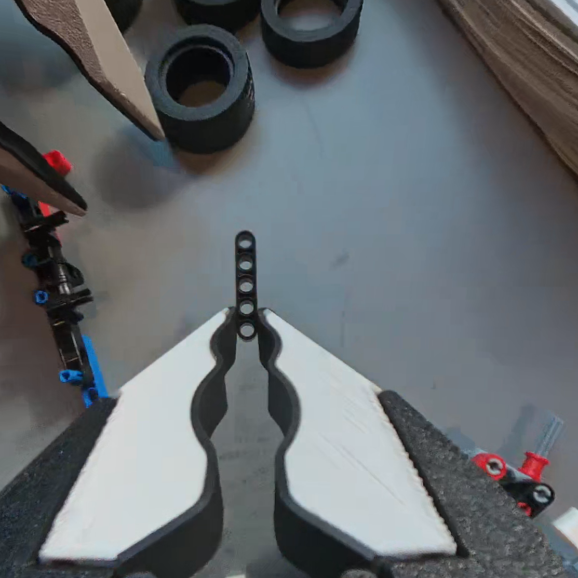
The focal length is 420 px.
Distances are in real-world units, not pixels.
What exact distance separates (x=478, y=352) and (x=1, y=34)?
0.860 feet

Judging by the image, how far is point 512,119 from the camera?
196 millimetres

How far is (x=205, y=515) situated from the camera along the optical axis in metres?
0.063

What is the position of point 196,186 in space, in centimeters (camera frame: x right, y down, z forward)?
(-4.2, -4.2, 19.1)

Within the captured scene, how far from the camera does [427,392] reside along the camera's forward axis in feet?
0.545

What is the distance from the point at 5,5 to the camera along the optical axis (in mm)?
216

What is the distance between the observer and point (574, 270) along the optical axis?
7.03 inches

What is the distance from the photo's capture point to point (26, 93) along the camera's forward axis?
204 millimetres

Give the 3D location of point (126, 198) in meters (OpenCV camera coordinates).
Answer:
(-0.073, -0.038, 0.189)

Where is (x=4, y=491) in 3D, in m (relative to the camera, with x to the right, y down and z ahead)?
(-0.049, 0.035, 0.063)

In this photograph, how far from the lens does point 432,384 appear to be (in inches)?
6.58

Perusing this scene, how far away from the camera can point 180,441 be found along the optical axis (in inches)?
3.05

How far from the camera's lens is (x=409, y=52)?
0.673 ft
